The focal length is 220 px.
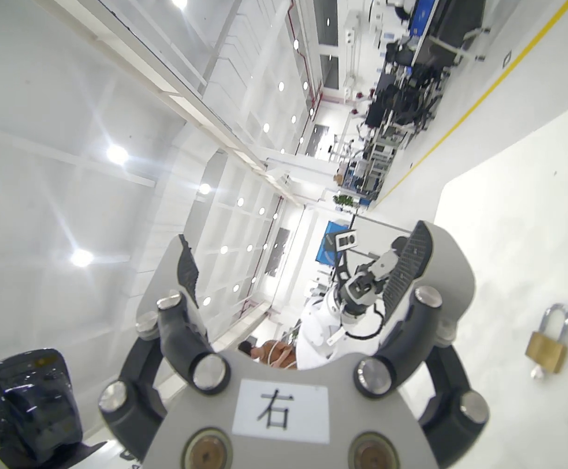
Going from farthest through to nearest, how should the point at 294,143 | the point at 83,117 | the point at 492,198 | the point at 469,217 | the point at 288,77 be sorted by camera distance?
the point at 294,143
the point at 288,77
the point at 83,117
the point at 469,217
the point at 492,198

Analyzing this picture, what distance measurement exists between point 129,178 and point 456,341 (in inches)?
151.85

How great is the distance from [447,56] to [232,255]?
18.964ft

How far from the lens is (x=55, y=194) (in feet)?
8.09

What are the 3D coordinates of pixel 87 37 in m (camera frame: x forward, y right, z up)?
(1.996, -2.051, 2.035)

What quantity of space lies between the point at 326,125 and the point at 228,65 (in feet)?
12.39

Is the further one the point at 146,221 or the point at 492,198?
the point at 146,221

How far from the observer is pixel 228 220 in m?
5.38

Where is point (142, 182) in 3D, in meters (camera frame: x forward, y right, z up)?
(3.330, -2.144, 0.803)

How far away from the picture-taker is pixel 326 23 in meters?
5.71

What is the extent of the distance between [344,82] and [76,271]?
790.9 cm

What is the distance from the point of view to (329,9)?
5.35m

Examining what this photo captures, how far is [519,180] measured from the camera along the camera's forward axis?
363 mm

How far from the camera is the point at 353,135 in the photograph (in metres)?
6.43

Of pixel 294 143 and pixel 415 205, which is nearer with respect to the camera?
pixel 415 205

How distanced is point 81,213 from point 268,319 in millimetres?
5644

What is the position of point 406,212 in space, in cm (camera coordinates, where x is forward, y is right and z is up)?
(360.9, 204.3, 36.8)

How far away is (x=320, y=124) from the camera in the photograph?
6895mm

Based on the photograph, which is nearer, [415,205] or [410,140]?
[415,205]

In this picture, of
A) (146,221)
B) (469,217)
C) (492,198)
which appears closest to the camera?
(492,198)

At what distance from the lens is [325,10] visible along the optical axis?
212.30 inches

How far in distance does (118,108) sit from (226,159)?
2284 mm

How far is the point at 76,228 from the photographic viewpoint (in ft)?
9.09
